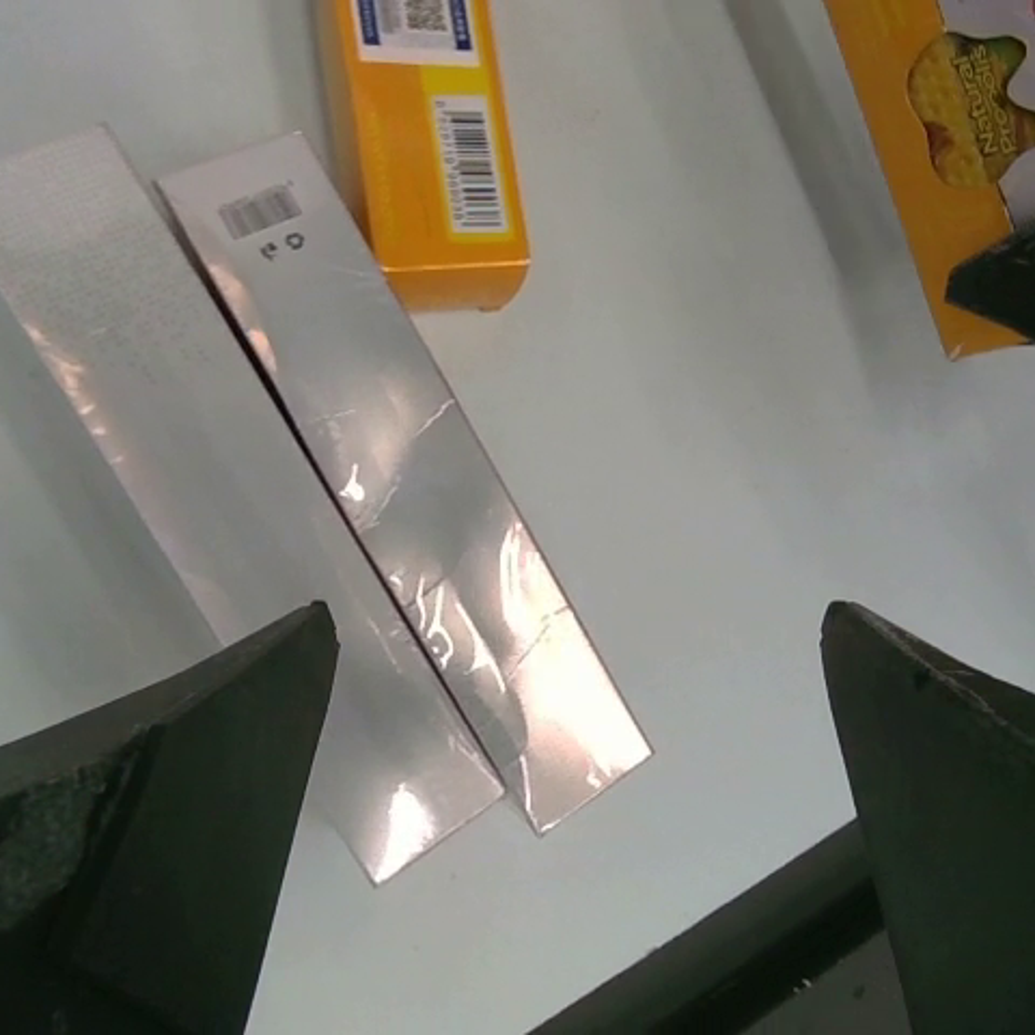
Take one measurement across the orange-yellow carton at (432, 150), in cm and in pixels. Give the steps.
Real span ≈ 4.8 cm
Edge pixels: (355, 164), (510, 137)
Span in the image = √((510 − 355)² + (164 − 137)²) = 157 px
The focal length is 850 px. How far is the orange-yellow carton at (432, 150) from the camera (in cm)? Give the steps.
Depth = focal length × real span ÷ span in the image = 850 × 4.8 ÷ 157 = 26.0 cm
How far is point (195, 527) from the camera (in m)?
0.200
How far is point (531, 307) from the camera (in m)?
0.298
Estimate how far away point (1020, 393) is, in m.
0.378
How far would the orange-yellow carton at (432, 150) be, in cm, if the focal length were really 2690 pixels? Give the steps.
Depth = focal length × real span ÷ span in the image = 2690 × 4.8 ÷ 157 = 82.2 cm
